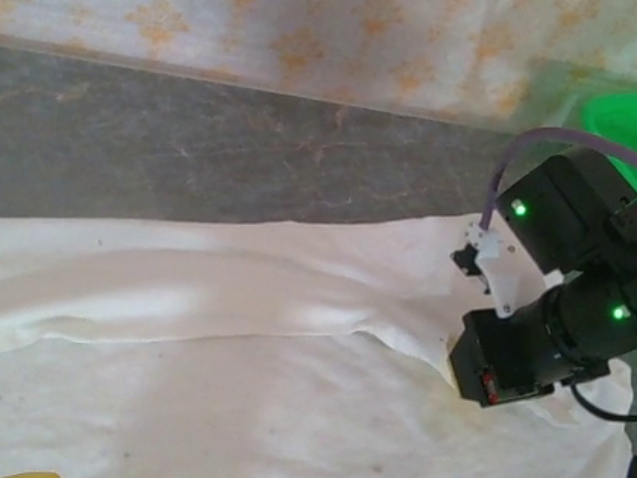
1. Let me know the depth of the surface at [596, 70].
73.7 centimetres
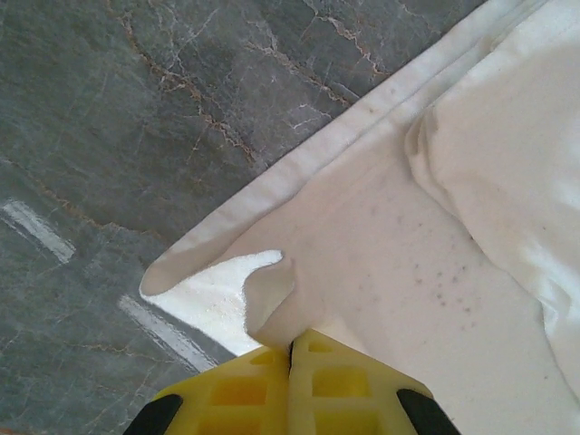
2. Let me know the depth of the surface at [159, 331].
16.2 centimetres
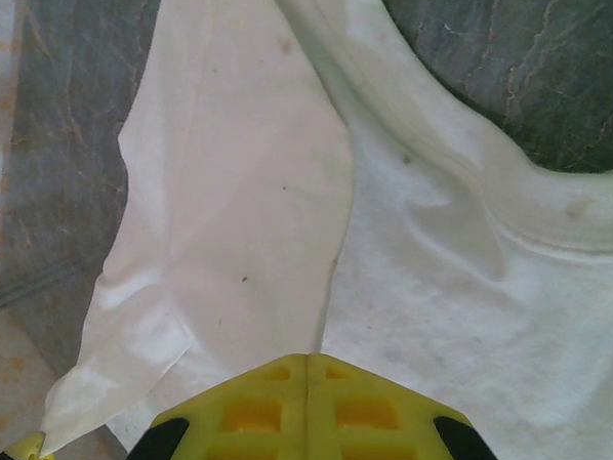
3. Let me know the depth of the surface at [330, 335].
23.2 centimetres
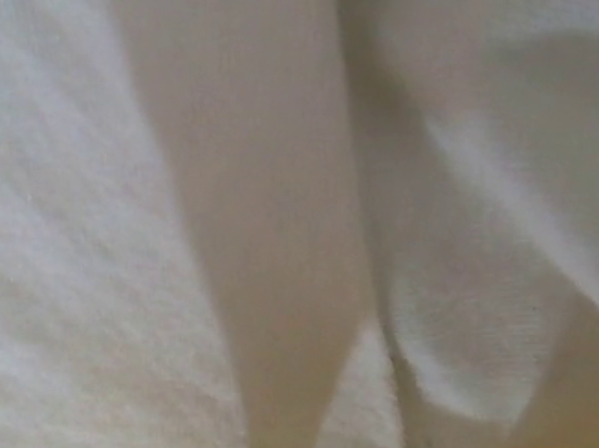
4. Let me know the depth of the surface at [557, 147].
6.6 centimetres
